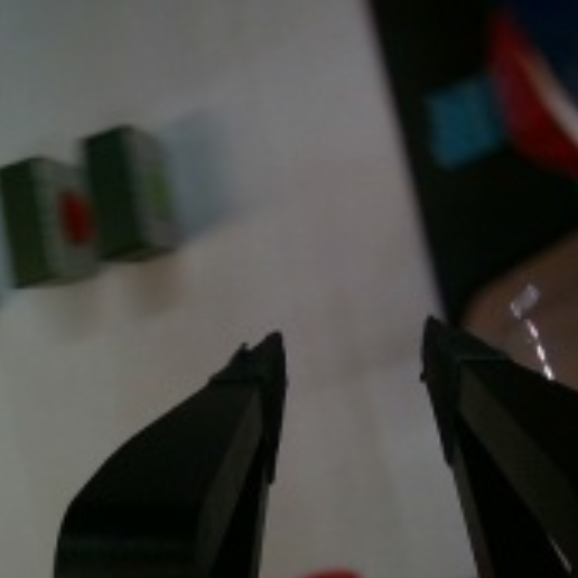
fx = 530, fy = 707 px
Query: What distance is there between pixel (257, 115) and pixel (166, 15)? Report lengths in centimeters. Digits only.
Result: 5.3
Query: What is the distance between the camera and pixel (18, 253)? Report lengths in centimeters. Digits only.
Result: 22.1
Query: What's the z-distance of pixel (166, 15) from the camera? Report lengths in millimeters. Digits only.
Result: 237
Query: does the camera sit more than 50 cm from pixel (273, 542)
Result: No
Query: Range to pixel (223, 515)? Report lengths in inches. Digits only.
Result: 3.4
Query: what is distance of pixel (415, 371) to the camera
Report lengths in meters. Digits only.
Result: 0.225
